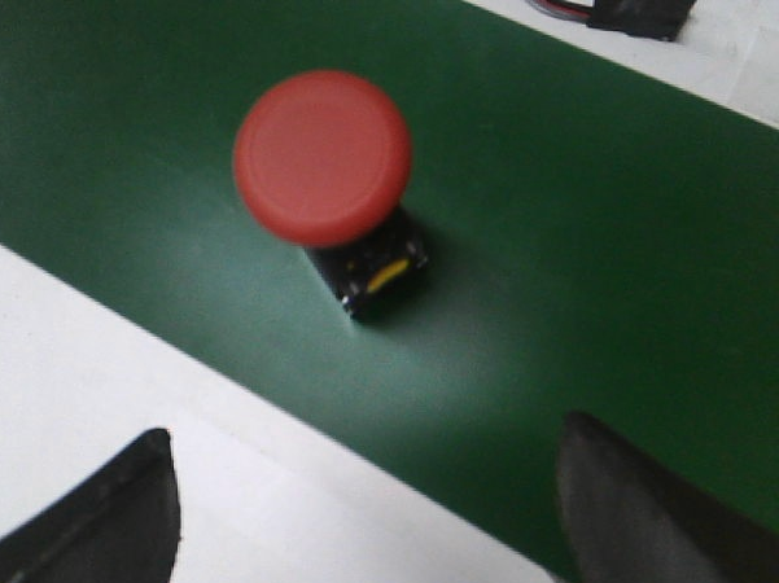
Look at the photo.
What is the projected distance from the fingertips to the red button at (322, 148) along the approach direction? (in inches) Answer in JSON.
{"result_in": 1.5}
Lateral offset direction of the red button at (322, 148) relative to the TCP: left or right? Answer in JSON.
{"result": "left"}
